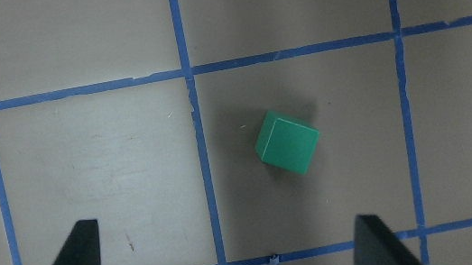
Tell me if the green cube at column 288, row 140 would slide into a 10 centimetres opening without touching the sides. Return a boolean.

true

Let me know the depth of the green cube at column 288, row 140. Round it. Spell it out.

forty-three centimetres

